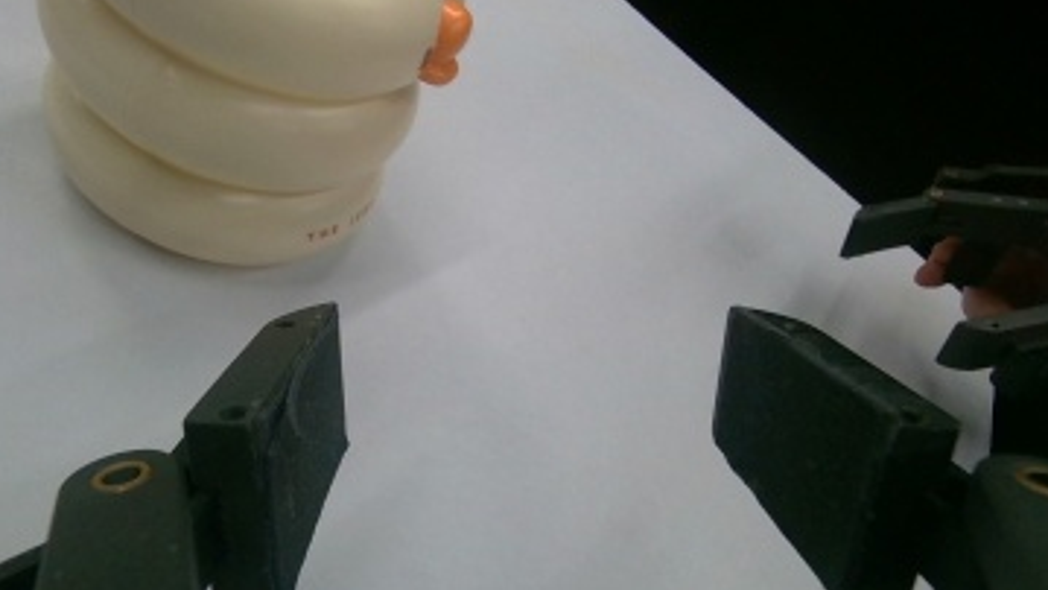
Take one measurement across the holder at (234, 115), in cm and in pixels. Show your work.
True size ~ 9.9 cm
Edge pixels: (51, 128), (410, 128)
Size in pixels = 410 - 51 = 359 px
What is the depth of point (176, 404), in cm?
16.8
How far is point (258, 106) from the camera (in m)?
0.151
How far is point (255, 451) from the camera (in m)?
0.071
